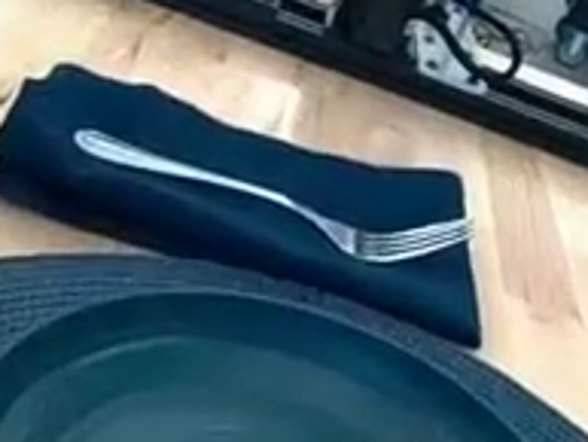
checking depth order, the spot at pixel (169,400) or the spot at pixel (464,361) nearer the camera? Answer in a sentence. The spot at pixel (169,400) is closer to the camera.
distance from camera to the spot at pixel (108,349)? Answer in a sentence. I'd say 322 millimetres.
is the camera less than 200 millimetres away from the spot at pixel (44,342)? No
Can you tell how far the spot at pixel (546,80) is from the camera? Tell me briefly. About 770 millimetres.
